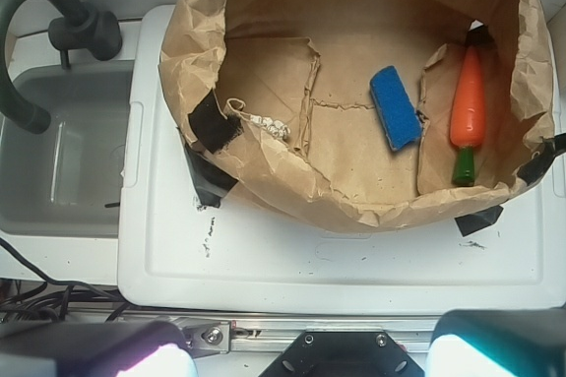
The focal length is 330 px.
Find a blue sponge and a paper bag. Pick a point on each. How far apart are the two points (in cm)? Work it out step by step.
Blue sponge: at (396, 107), depth ≈ 28.3 cm
Paper bag: at (296, 184), depth ≈ 17.3 cm
Offset in the image plane ≈ 12.0 cm
Depth offset = 28.3 − 17.3 = 11.0 cm
Total distance = √(offset in the image plane² + depth offset²) = √(12.0² + 11.0²) = 16.3 cm
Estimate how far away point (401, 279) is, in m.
0.28
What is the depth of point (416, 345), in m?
0.28
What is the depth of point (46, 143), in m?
0.32
